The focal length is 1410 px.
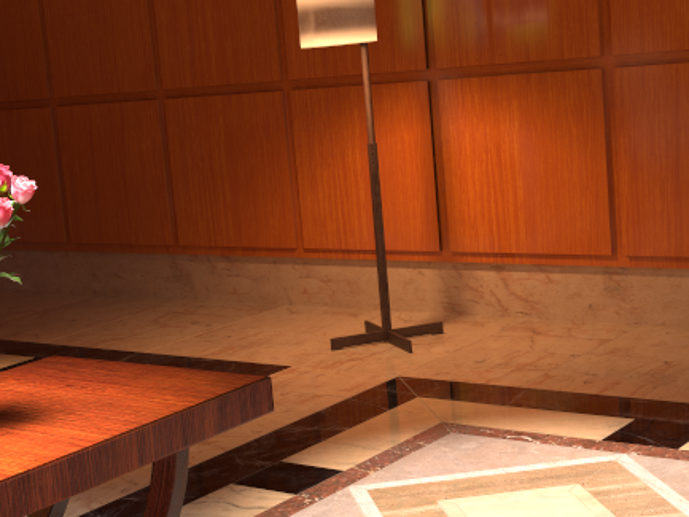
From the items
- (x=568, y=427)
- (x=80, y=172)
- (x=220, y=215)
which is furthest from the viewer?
(x=80, y=172)

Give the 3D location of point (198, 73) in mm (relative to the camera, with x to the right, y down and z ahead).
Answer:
(-722, -910, 6926)

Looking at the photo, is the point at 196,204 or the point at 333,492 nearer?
the point at 333,492

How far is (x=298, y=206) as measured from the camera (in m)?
6.74

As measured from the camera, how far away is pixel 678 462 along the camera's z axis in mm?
4109

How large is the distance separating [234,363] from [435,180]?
4.16 ft

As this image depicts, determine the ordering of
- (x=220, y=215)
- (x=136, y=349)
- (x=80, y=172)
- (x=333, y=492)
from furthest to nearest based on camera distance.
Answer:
(x=80, y=172), (x=220, y=215), (x=136, y=349), (x=333, y=492)

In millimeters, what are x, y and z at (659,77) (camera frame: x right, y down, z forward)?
(1203, -697, 5600)

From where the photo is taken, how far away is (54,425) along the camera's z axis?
2937 millimetres

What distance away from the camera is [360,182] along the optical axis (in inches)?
255

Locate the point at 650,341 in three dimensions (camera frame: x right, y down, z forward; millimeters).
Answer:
(1167, 320, 5585)

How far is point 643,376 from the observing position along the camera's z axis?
16.6ft

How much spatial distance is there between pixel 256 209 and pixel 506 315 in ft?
4.53

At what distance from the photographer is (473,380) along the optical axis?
17.0 ft

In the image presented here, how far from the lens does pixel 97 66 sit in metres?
7.31

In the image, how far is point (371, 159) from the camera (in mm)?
5786

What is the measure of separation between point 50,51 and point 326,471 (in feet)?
13.1

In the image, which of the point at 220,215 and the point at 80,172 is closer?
the point at 220,215

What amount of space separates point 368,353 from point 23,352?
1.65 meters

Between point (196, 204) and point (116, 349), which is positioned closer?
point (116, 349)

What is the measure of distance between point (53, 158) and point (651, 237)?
341cm

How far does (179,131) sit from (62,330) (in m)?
1.17

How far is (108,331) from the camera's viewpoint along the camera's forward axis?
21.7 feet
